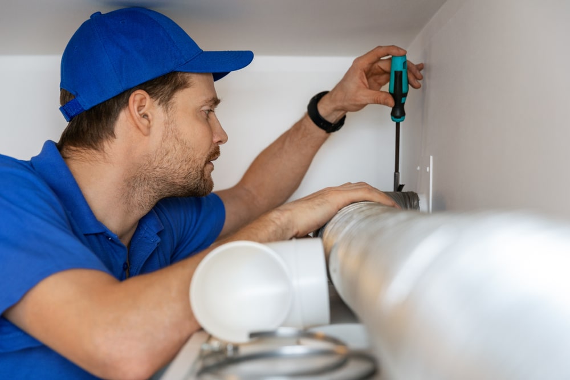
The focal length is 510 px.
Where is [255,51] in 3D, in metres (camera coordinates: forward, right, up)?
(1.45, -0.08, 0.39)

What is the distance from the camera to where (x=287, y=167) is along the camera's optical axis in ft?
4.67

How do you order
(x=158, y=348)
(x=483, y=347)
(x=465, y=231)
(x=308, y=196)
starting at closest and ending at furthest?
(x=483, y=347)
(x=465, y=231)
(x=158, y=348)
(x=308, y=196)

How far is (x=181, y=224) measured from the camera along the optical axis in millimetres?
1361

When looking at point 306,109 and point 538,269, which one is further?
point 306,109

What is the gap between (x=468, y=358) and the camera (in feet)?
1.10

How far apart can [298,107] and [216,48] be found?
289 mm

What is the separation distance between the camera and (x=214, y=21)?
4.01ft

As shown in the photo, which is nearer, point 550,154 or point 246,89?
point 550,154

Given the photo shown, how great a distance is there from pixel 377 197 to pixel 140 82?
0.54m

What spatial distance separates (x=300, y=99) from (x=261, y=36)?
252 millimetres

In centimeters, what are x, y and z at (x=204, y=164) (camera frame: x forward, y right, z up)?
(115, -18, 6)

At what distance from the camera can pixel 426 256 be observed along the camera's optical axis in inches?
16.8

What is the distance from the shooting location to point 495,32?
34.0 inches

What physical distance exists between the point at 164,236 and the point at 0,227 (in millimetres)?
545

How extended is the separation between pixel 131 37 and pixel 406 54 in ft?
2.19

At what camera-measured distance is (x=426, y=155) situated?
1273 mm

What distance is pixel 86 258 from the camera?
747mm

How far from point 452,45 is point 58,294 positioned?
881 millimetres

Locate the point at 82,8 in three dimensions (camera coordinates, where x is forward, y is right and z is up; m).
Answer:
(1.14, -0.45, 0.40)

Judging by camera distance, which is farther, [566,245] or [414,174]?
[414,174]

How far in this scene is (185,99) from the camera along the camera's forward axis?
1121mm

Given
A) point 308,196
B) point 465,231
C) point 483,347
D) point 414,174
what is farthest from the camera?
point 414,174
